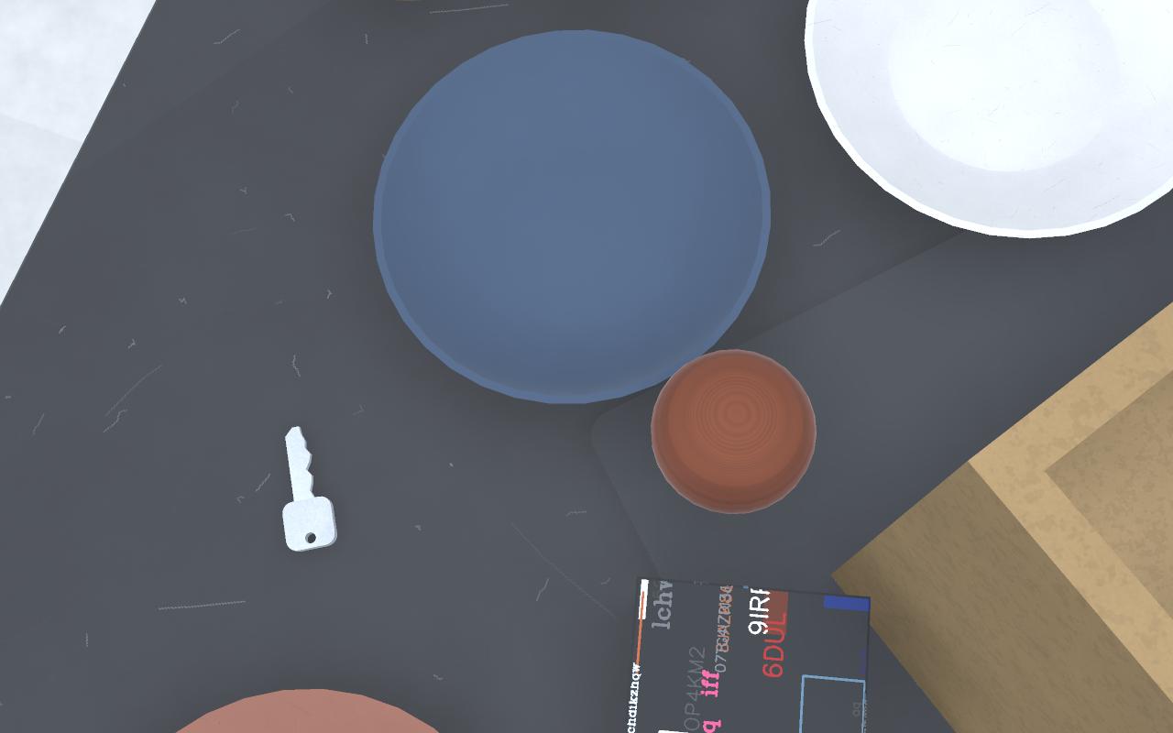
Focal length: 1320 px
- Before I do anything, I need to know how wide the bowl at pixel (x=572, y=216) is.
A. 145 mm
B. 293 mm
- A
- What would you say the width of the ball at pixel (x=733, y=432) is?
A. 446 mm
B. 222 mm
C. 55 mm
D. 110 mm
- C
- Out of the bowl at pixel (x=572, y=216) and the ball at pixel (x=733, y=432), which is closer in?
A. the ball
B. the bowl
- A
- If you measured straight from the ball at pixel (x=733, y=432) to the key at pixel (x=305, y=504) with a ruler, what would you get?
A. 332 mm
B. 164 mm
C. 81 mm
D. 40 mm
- B
